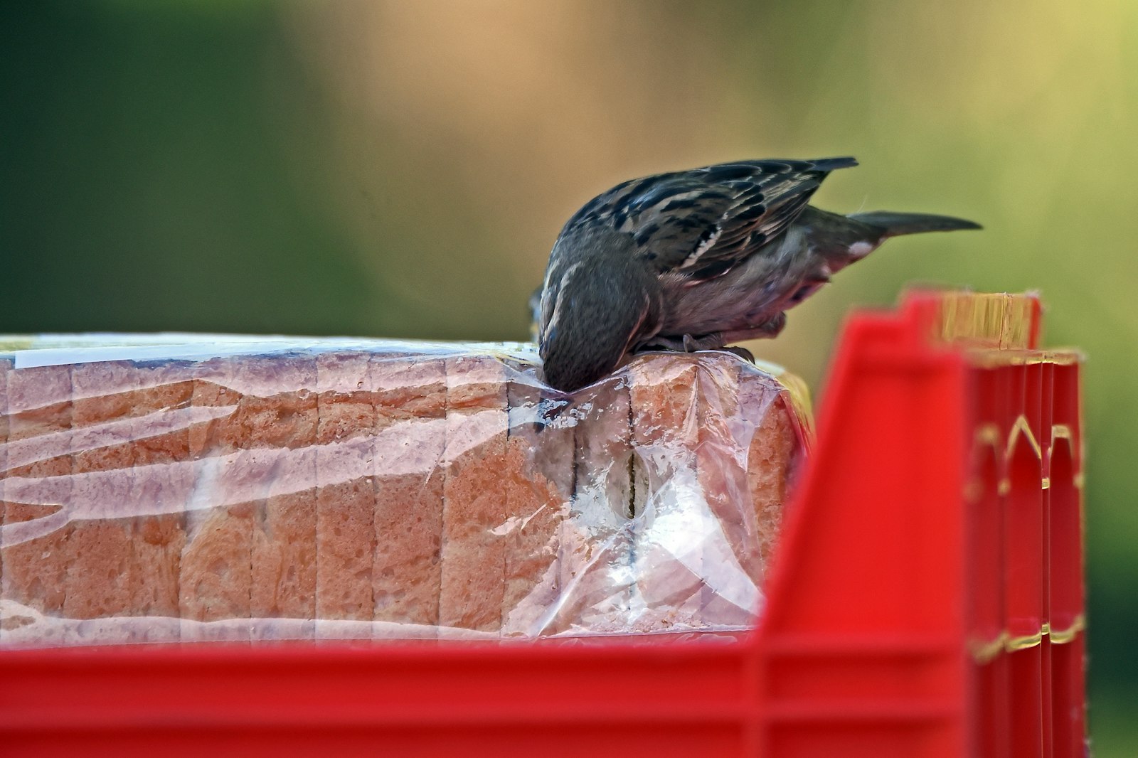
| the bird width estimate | 5.8 cm |
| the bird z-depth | 48.7 cm |
